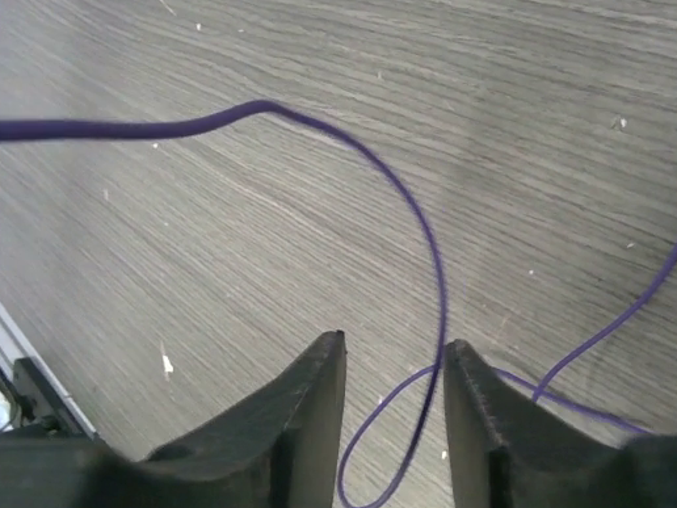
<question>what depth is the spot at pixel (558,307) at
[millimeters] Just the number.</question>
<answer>173</answer>
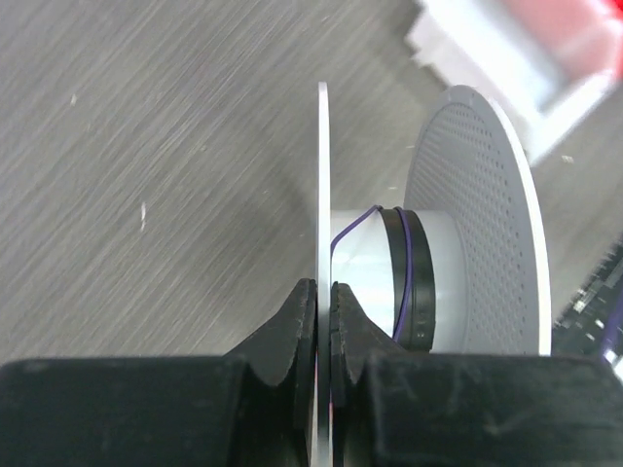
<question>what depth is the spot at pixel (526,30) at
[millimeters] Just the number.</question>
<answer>415</answer>
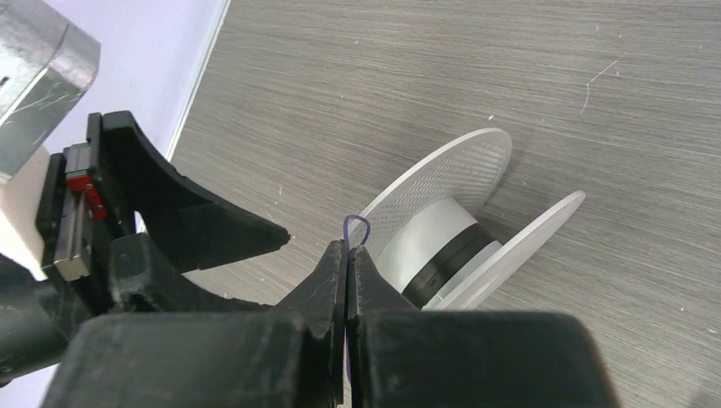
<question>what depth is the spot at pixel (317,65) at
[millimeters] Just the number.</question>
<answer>490</answer>
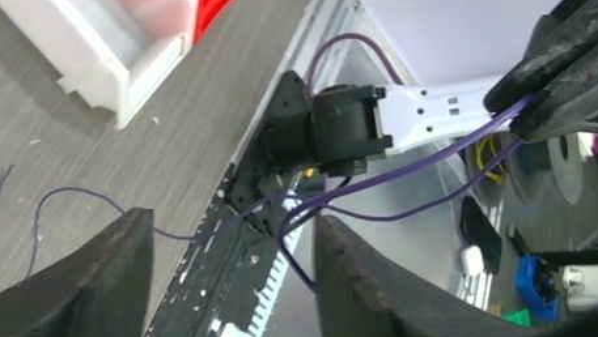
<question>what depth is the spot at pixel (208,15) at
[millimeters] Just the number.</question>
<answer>555</answer>
